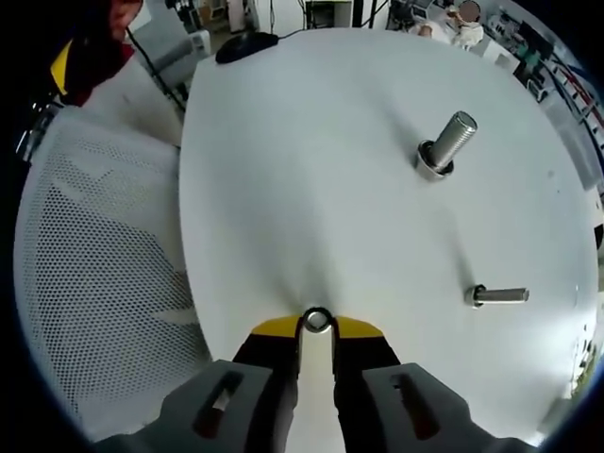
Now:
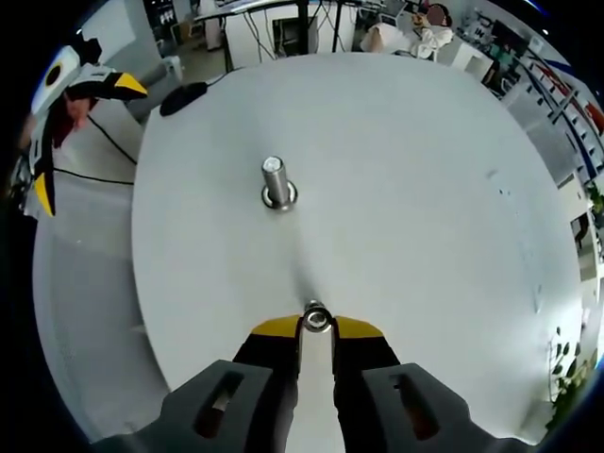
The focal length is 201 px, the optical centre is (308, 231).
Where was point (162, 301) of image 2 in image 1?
[245, 305]
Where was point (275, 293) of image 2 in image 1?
[435, 281]
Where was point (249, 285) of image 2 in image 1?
[406, 272]
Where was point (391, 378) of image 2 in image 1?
on the gripper
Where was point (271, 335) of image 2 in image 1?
on the gripper
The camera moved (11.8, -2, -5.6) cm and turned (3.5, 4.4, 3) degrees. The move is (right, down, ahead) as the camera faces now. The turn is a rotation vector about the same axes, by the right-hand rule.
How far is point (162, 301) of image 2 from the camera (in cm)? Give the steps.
In image 1: (245, 305)
Lens distortion: too large to triangulate
Depth by eye: about 17.6 cm
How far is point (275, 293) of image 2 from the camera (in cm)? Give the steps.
In image 1: (435, 281)
Lens distortion: too large to triangulate
Depth by eye: about 18.4 cm
